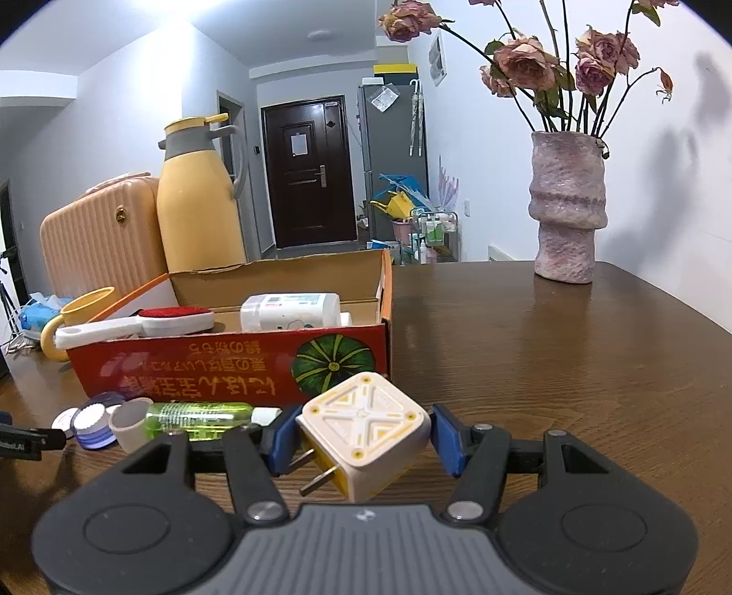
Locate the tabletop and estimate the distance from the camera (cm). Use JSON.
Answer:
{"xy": [572, 366], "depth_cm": 27.2}

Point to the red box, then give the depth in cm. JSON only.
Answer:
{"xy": [220, 366], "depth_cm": 23.5}

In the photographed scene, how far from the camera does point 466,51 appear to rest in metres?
1.19

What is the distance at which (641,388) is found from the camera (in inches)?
8.82

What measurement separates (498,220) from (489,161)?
28.1cm

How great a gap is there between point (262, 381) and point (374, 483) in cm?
15.3

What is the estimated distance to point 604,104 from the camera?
32.1 centimetres

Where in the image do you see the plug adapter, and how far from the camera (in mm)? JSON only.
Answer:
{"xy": [362, 433], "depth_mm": 115}

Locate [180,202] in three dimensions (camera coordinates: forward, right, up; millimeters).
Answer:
(442, -287, 198)

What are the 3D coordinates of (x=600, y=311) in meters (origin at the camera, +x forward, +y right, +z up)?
(0.372, 0.306, 0.025)

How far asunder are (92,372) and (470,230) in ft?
5.84

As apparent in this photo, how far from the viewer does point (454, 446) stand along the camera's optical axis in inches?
3.84

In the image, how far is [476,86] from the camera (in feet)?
4.01

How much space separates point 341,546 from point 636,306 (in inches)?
20.36

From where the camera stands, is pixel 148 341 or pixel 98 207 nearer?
pixel 148 341

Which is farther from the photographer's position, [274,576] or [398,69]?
[398,69]

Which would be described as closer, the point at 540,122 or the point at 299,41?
the point at 540,122

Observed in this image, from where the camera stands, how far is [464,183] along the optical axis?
5.690 feet

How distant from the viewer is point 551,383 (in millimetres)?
254

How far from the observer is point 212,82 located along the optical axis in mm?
2493
